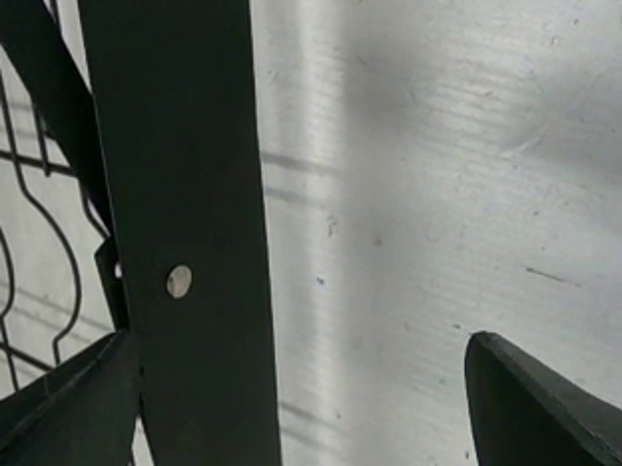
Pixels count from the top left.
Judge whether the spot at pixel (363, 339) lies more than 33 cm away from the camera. no
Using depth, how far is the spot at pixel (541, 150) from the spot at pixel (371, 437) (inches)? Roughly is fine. around 5 in
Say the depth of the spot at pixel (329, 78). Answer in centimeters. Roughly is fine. around 21 cm
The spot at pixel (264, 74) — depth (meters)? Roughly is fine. around 0.22 m
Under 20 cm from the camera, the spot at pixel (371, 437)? no
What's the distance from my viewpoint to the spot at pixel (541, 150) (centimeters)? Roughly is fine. around 18 cm
